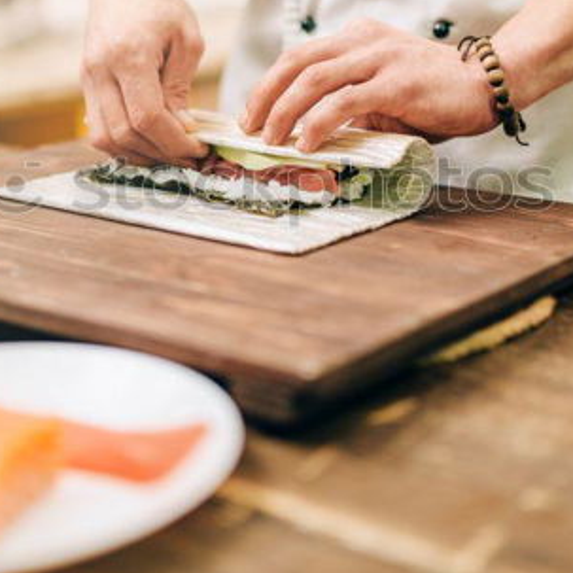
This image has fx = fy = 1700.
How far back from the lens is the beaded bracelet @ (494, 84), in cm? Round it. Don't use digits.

One hundred twelve centimetres

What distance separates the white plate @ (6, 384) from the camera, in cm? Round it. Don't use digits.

Eighty-two centimetres

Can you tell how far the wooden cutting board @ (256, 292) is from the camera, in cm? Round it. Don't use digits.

Ninety-three centimetres

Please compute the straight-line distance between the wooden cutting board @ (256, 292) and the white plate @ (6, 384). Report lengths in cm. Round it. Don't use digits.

Sixteen centimetres

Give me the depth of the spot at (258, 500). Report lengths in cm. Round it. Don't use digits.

Seventy-six centimetres

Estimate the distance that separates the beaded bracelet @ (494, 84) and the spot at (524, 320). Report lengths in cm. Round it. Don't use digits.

Twenty-three centimetres

